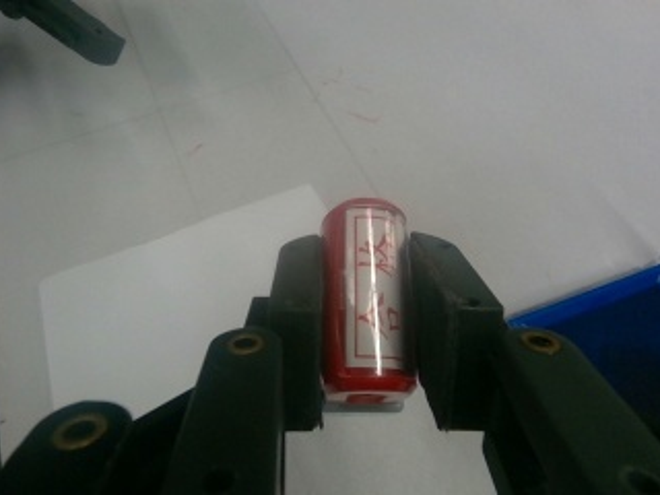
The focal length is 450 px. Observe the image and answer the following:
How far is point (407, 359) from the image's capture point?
8.6cm

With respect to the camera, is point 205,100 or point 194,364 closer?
point 194,364

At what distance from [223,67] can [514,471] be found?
0.950 ft

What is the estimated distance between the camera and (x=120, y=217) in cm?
23.4

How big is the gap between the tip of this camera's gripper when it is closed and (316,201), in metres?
0.13

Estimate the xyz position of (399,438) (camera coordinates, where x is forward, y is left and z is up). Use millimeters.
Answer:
(183, -28, -78)

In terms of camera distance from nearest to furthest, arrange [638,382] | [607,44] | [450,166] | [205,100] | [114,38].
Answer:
[638,382] → [114,38] → [450,166] → [205,100] → [607,44]

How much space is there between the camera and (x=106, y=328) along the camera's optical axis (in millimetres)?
204

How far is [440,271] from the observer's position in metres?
0.08

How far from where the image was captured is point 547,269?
8.72 inches

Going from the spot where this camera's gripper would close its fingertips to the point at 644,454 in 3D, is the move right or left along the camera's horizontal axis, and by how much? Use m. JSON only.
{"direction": "right", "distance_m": 0.027}

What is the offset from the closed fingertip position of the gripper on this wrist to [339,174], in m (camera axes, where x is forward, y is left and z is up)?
(0.138, 0.002, 0.047)

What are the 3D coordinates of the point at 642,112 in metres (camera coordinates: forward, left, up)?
(0.276, -0.192, 0.083)

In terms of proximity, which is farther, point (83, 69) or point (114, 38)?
point (83, 69)

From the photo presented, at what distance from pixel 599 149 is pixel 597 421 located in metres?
0.25

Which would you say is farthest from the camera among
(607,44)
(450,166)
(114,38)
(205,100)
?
(607,44)

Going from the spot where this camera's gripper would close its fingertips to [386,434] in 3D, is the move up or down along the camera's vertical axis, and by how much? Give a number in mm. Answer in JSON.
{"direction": "down", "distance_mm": 70}

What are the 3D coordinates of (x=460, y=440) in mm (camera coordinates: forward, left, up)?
(183, -53, -79)

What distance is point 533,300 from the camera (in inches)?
8.40

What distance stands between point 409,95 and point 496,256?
11.9 centimetres

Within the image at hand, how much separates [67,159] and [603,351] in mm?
288

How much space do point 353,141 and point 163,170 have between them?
10.9 cm

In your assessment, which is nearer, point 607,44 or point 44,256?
point 44,256

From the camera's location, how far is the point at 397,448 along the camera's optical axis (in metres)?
0.18

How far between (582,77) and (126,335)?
0.31 m

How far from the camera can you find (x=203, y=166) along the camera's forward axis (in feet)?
0.83

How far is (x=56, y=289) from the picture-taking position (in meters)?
0.21
